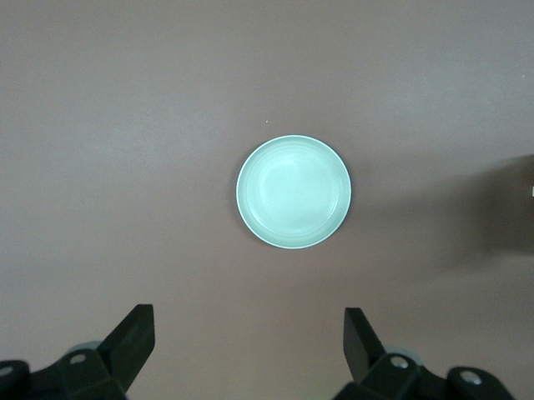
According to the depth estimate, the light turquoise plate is 0.540 m from the camera.
